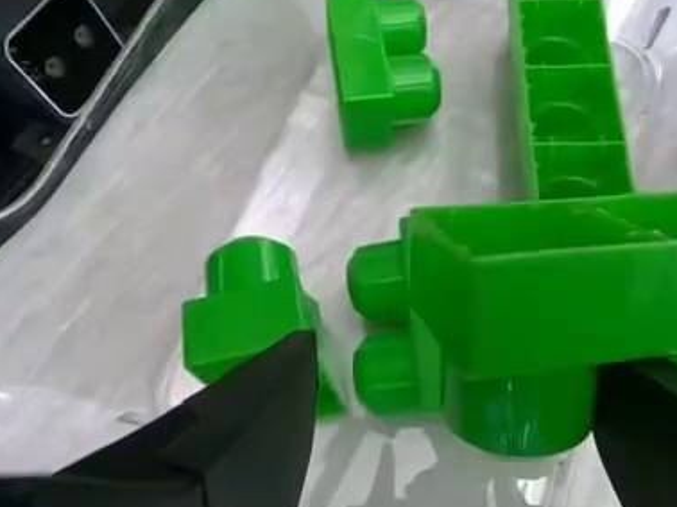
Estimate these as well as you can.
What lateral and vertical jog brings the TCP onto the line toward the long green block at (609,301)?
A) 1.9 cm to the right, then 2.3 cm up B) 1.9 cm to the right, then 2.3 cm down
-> A) 1.9 cm to the right, then 2.3 cm up
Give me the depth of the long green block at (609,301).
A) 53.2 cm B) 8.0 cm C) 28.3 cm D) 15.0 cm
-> B) 8.0 cm
